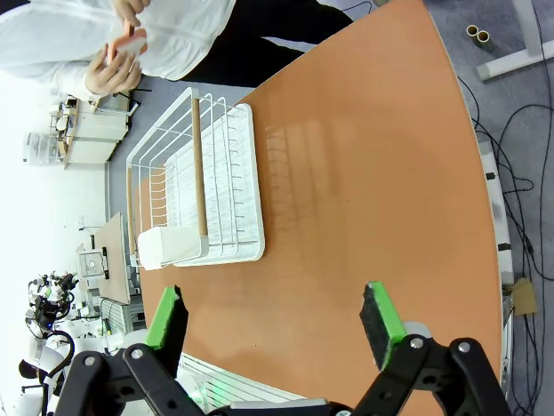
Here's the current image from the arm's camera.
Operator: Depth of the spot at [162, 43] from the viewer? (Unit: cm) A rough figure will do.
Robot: 66
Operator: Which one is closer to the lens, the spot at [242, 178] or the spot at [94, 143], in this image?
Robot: spot at [242, 178]
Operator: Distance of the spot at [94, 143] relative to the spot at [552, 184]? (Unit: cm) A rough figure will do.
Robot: 482
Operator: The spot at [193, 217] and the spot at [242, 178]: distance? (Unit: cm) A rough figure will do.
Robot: 25
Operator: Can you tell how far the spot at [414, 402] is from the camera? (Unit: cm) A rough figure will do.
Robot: 35
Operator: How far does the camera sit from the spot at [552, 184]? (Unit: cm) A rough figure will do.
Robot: 78
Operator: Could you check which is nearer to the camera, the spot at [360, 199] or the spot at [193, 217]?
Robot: spot at [360, 199]
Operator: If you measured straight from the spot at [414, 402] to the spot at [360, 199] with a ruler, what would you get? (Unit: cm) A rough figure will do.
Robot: 30
